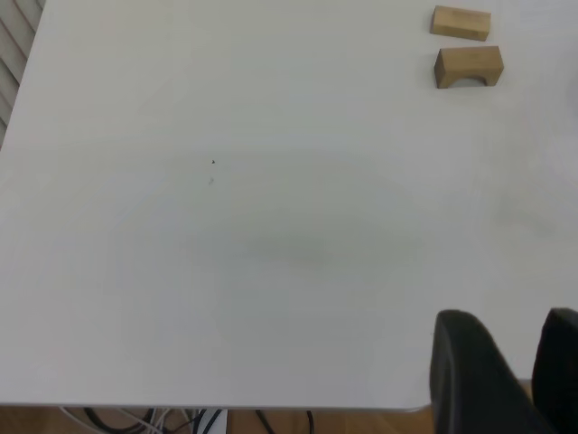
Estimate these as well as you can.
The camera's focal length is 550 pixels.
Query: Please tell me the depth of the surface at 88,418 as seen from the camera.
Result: 133.4 cm
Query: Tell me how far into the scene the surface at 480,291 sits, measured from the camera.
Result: 48.4 cm
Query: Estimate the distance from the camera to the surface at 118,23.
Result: 63.7 cm
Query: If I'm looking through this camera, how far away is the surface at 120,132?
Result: 56.9 cm
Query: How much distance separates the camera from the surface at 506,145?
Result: 54.9 cm
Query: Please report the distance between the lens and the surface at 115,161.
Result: 55.3 cm
